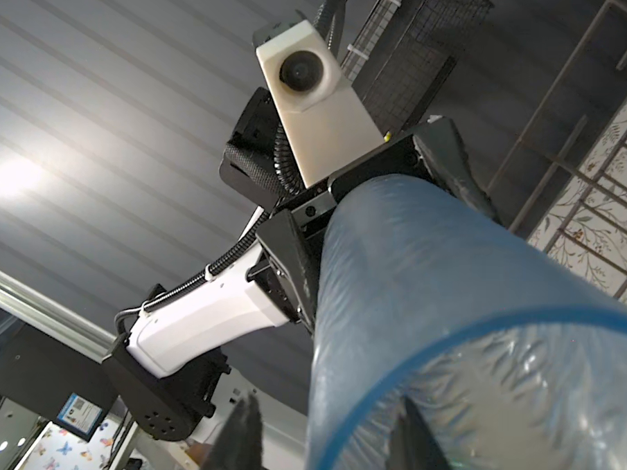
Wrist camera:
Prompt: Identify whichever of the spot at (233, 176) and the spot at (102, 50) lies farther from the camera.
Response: The spot at (102, 50) is further.

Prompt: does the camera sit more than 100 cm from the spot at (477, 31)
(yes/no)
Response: no

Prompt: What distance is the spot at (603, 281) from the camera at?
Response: Approximately 56.2 cm.

